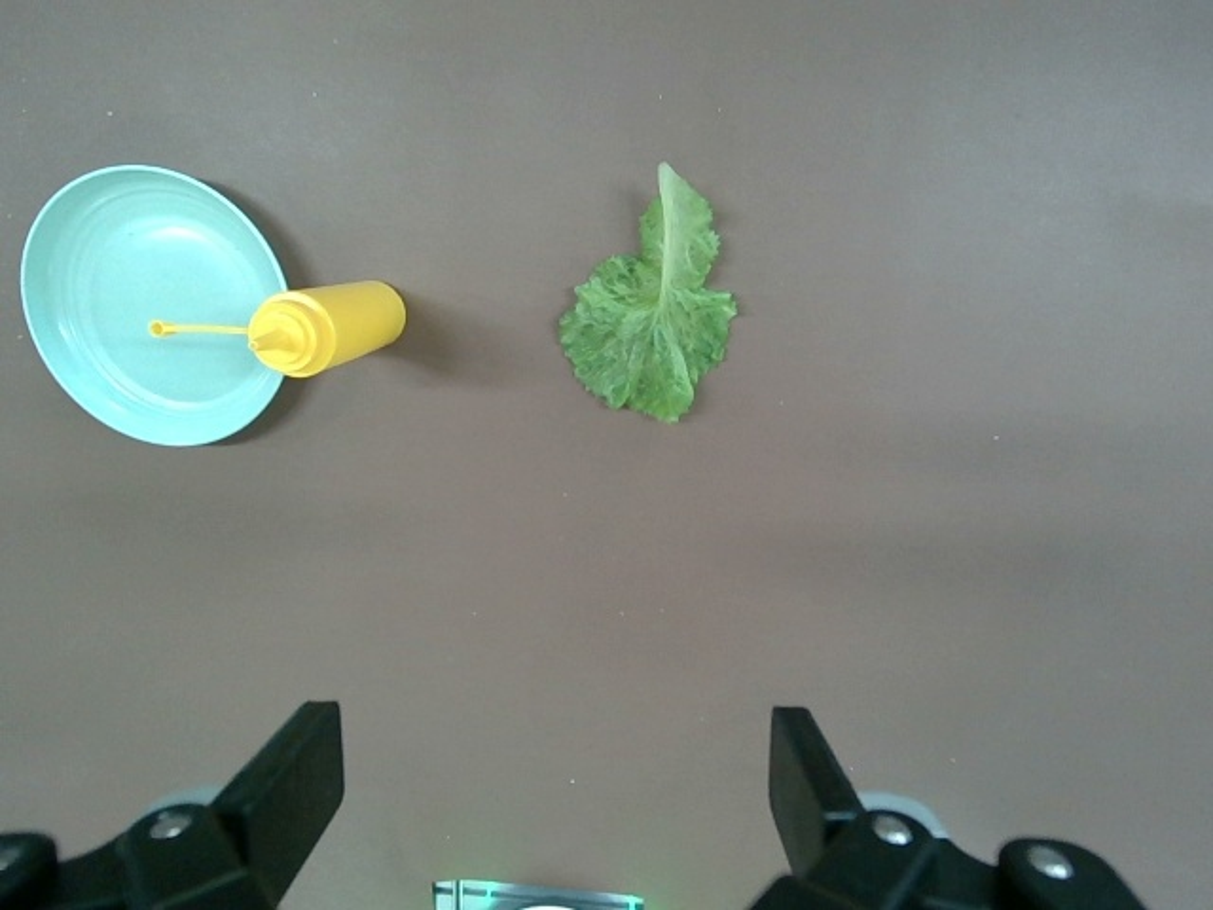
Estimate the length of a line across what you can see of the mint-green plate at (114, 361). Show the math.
Real span ≈ 19.9 cm
Edges: (146, 441), (157, 166)
Span in pixels = √((157 − 146)² + (441 − 166)²) = 275 px
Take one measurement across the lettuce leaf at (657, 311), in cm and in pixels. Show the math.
Real span ≈ 14.3 cm
Edges: (599, 397), (713, 230)
Span in pixels = √((713 − 599)² + (397 − 230)²) = 202 px
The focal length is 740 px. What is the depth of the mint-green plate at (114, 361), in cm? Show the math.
Depth = focal length × real span ÷ span in pixels = 740 × 19.9 ÷ 275 = 53.5 cm
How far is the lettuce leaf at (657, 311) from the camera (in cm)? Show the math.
Depth = focal length × real span ÷ span in pixels = 740 × 14.3 ÷ 202 = 52.4 cm
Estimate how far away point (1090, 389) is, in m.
0.530
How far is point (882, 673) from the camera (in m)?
0.601
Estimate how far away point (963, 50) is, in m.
0.475
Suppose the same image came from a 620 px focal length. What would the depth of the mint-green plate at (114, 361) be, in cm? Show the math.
Depth = focal length × real span ÷ span in pixels = 620 × 19.9 ÷ 275 = 44.9 cm
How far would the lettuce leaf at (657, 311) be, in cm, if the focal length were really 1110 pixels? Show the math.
Depth = focal length × real span ÷ span in pixels = 1110 × 14.3 ÷ 202 = 78.6 cm
